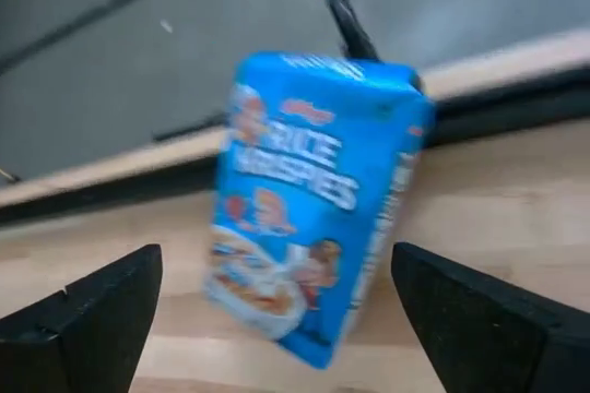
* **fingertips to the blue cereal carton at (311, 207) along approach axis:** 4 cm
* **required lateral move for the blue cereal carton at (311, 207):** Right
